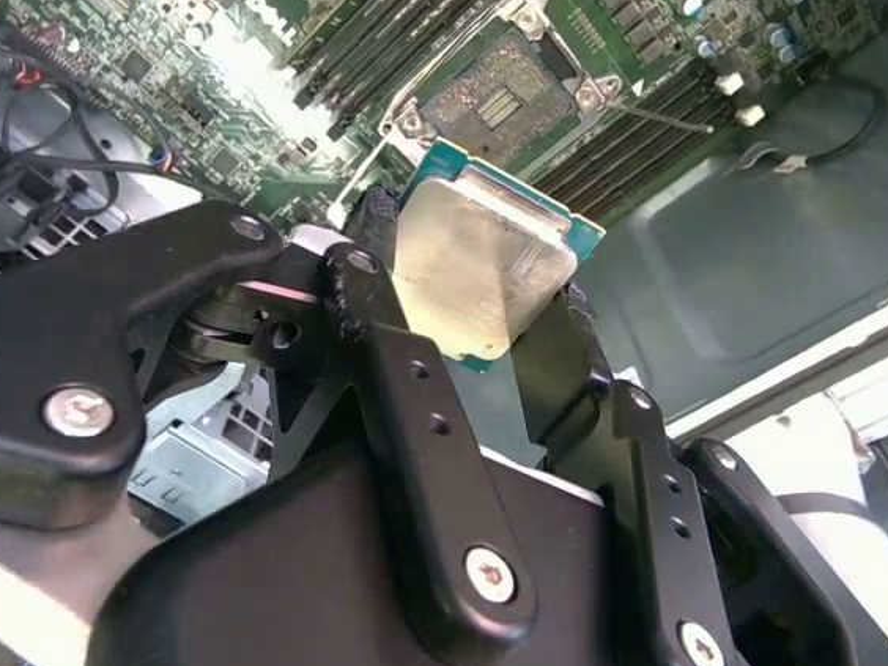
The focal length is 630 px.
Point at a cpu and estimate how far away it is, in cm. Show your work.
Pixel: (477, 255)
Edge pixels: (397, 219), (546, 303)
Size in pixels = sqrt((546 - 397)^2 + (303 - 219)^2) = 171 px
Physical size ≈ 4.1 cm
Distance = focal length * physical size / size in pixels = 630 * 4.1 / 171 = 15.1 cm
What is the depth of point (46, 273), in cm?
7.3
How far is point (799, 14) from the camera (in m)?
0.277
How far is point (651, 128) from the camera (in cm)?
30.5
